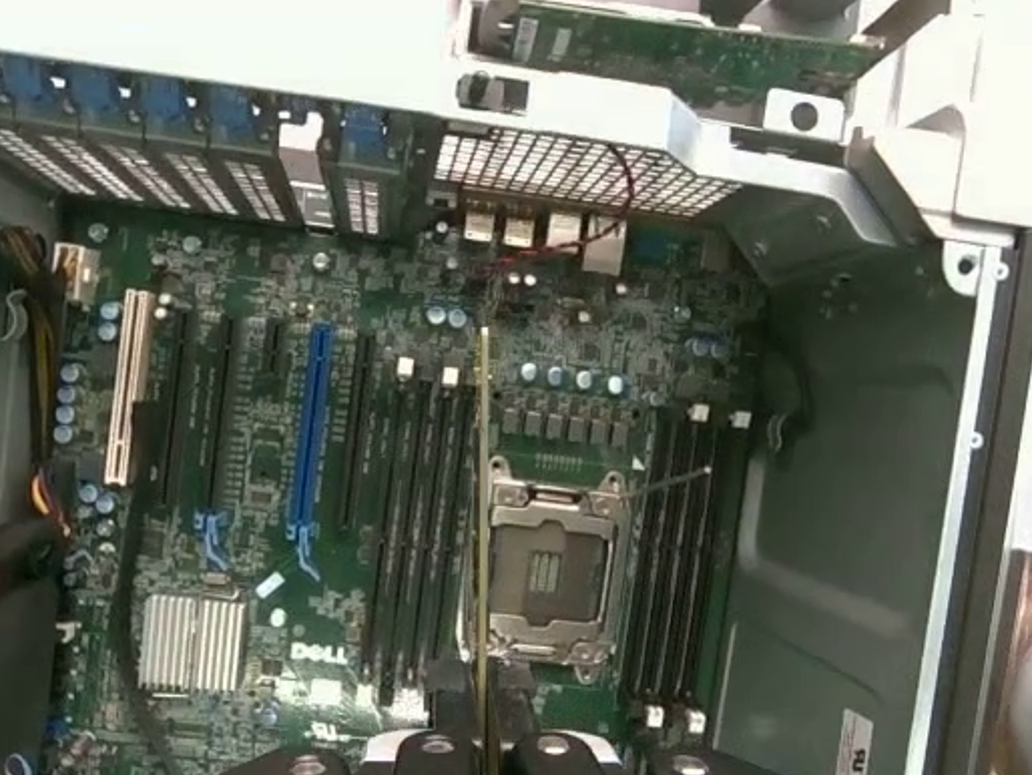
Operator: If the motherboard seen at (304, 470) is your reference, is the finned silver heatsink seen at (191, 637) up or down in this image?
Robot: Down
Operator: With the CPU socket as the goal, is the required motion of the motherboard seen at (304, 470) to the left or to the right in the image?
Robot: Right
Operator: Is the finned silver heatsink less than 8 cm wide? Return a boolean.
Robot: True
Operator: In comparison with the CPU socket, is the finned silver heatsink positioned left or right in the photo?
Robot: Left
